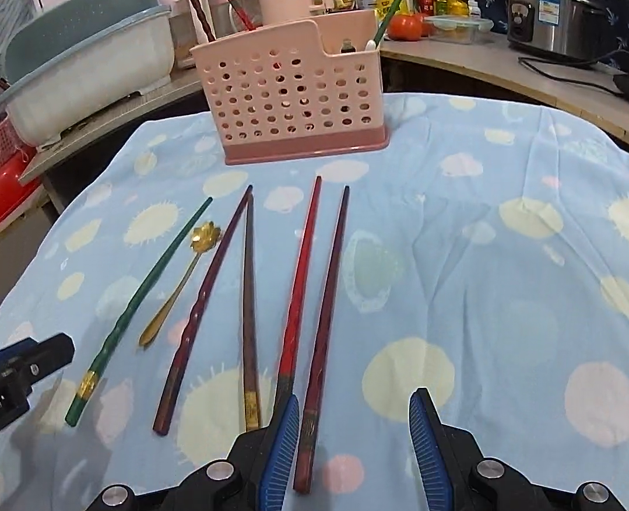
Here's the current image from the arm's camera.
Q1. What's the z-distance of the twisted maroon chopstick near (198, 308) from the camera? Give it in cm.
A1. The twisted maroon chopstick near (198, 308) sits about 23.0 centimeters away.

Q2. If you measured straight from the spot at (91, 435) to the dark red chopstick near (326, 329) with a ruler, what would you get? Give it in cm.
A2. 16.2 centimeters

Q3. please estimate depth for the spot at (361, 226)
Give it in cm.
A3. Roughly 26.5 centimeters.

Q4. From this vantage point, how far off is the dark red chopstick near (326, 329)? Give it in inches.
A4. Its depth is about 7.9 inches.

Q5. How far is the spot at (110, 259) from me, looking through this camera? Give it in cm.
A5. 30.8 centimeters.

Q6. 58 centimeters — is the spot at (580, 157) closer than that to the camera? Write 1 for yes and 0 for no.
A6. 1

